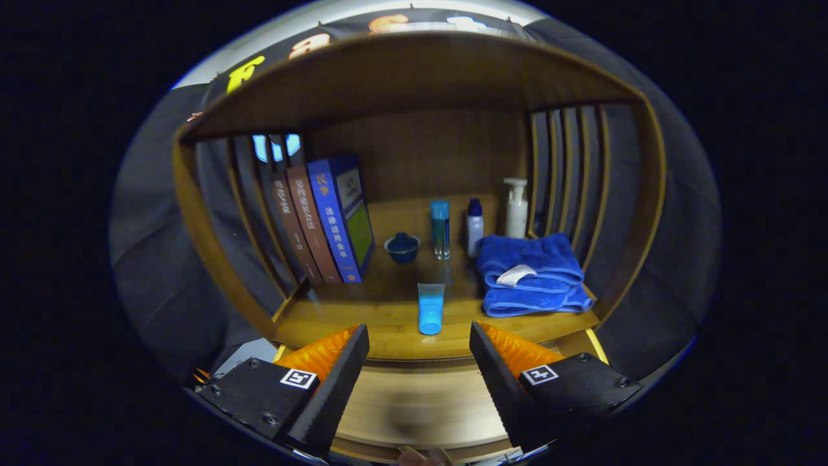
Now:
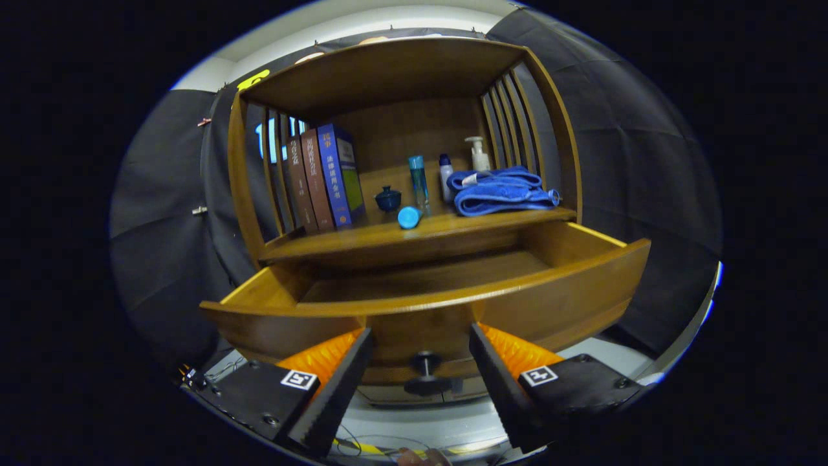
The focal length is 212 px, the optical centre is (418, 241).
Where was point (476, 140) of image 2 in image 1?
[518, 183]
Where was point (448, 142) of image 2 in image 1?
[480, 170]
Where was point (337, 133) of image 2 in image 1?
[335, 169]
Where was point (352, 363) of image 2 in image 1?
on the gripper
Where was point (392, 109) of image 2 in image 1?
[412, 119]
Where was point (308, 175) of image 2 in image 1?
[305, 228]
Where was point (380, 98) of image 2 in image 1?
[397, 107]
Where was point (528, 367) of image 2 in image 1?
on the gripper
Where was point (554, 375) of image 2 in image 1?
on the gripper
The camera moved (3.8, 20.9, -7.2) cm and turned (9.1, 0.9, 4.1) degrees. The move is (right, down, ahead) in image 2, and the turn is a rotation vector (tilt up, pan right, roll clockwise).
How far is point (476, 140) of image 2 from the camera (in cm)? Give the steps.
Match in image 1: (518, 183)
Lens distortion: too large to triangulate
Estimated depth: about 46.5 cm
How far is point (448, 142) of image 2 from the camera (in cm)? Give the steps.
Match in image 1: (480, 170)
Lens distortion: too large to triangulate
Estimated depth: about 55.0 cm
